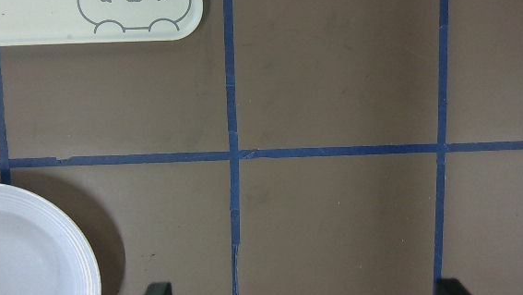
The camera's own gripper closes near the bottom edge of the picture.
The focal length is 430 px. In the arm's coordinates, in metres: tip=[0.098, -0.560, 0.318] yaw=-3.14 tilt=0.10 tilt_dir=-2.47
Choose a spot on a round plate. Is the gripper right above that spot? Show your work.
Round plate: at (36, 278)
Going straight down, the gripper lands at: (258, 172)
Offset right in the picture ≈ -0.249 m
Offset up in the picture ≈ -0.111 m
Picture right, in the arm's axes = (cos(yaw), sin(yaw)) = (cos(-3.14), sin(-3.14)) = (-1.000, -0.002)
Picture up, in the arm's axes = (-sin(yaw), cos(yaw)) = (0.002, -1.000)
Move = offset right · picture right + offset up · picture up = -0.249 · (-1.000, -0.002) + (-0.111) · (0.002, -1.000) = (0.249, 0.111) m
Goal = tip + move = (0.098, -0.560) + (0.249, 0.111) = (0.347, -0.449) m
Distance to move = √(0.249² + 0.111²) = 0.273 m
Lined up (within 0.02 m)? 0.273 ≥ 0.02, so no
